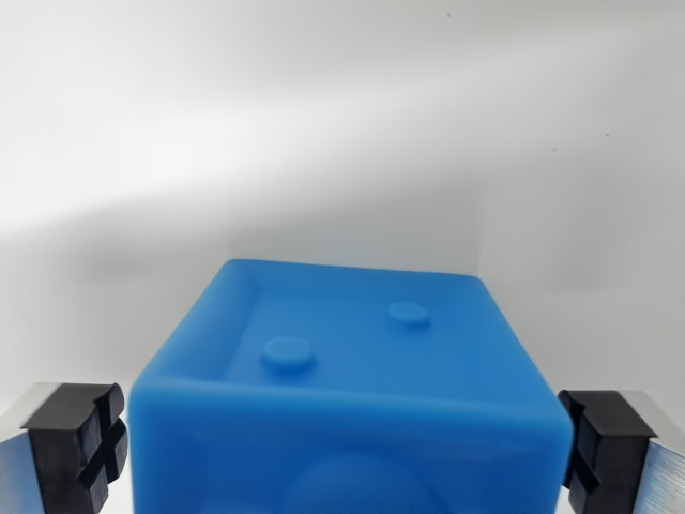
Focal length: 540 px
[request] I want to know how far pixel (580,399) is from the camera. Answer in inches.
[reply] 4.0
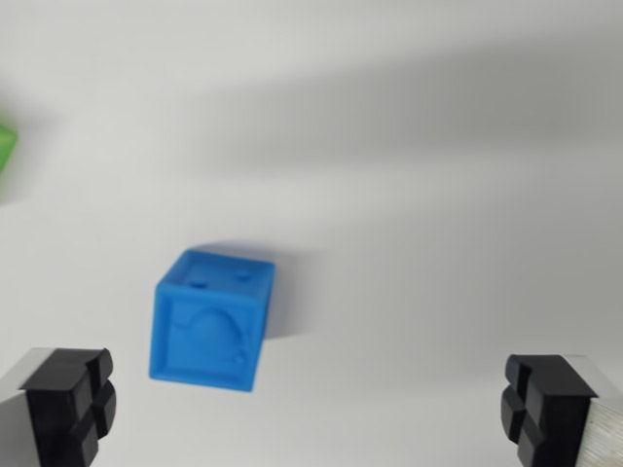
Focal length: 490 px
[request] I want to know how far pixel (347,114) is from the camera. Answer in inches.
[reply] 10.5
